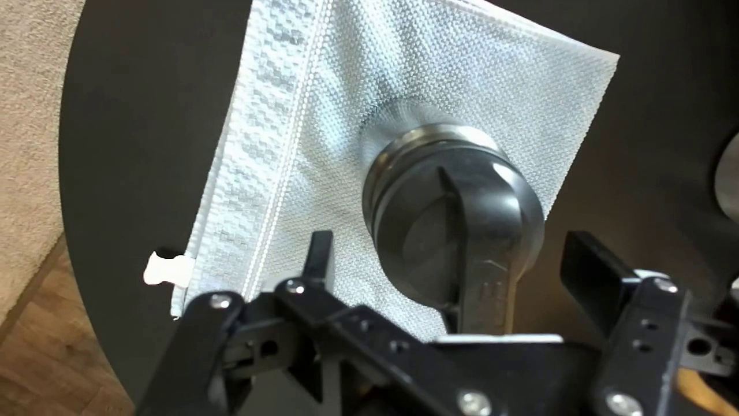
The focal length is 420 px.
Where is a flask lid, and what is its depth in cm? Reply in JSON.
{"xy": [471, 228], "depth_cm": 14.4}
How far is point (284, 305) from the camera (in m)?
0.109
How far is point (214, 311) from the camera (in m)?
0.103
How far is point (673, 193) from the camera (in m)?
0.442
